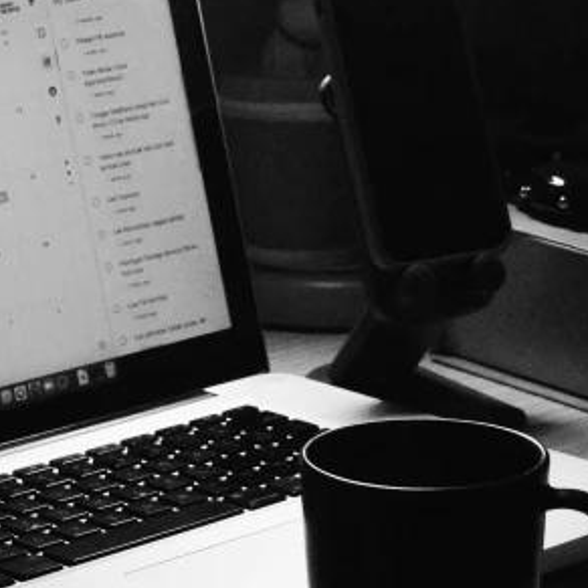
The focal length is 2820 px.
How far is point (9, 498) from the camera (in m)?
1.292
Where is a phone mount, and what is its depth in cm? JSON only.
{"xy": [419, 332], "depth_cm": 148.2}
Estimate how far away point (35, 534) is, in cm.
125.6
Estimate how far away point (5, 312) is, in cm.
136.6
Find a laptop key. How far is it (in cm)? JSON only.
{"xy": [140, 532], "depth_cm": 125.5}
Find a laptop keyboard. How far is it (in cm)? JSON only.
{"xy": [98, 504], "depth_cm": 128.5}
